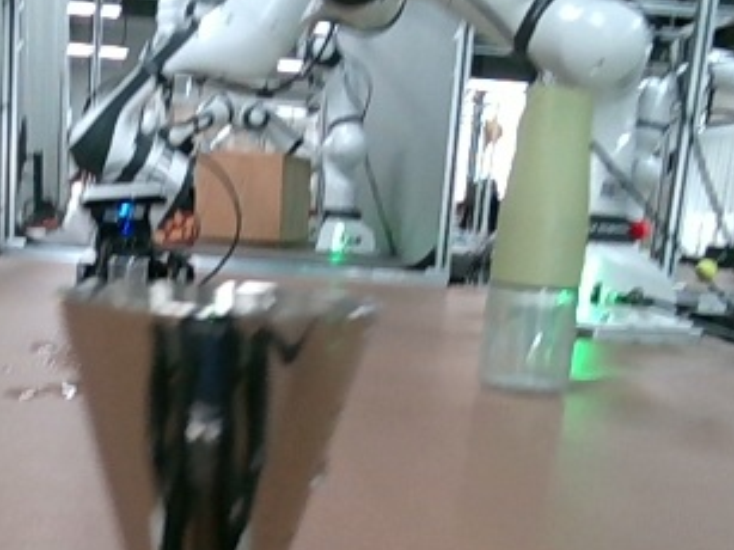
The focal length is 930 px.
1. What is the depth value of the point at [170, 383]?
Approx. 11.0 centimeters
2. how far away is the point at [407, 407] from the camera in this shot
Approx. 65.0 centimeters
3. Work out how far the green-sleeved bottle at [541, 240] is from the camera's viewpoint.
Approx. 74.6 centimeters
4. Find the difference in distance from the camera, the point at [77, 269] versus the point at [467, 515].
Approx. 119.1 centimeters
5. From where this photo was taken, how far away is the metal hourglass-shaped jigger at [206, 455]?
Approx. 11.2 centimeters
